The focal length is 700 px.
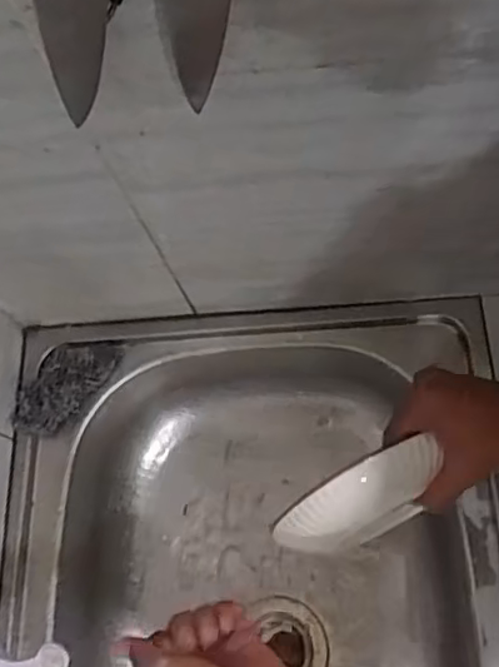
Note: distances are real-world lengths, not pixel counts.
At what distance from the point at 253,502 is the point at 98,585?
7.37 inches

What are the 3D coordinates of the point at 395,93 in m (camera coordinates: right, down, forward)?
(0.091, -0.149, 0.420)

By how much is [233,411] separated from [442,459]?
35.1 centimetres

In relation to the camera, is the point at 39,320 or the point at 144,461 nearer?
the point at 39,320

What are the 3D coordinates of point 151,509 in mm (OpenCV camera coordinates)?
(-109, 199, 848)

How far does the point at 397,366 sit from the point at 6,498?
418 millimetres

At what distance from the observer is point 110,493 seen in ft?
2.784

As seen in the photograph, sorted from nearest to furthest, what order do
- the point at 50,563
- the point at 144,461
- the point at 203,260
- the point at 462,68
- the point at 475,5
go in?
1. the point at 475,5
2. the point at 462,68
3. the point at 203,260
4. the point at 50,563
5. the point at 144,461

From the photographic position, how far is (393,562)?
2.623 ft

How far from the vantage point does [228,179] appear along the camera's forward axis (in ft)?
1.682

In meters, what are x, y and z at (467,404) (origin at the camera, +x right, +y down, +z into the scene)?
(0.172, 0.056, 0.551)

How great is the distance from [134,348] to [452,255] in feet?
1.155

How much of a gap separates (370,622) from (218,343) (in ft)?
1.129

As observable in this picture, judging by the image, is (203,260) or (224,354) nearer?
(203,260)

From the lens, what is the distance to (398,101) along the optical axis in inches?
16.83

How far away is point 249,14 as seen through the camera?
356 millimetres

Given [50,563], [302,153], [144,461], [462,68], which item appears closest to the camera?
[462,68]

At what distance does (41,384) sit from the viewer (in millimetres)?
756

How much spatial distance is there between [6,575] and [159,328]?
10.83 inches

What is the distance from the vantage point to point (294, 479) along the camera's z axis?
84.8 centimetres

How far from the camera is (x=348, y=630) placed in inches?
31.17

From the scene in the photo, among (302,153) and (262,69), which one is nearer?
(262,69)

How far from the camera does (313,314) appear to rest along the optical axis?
2.500 feet
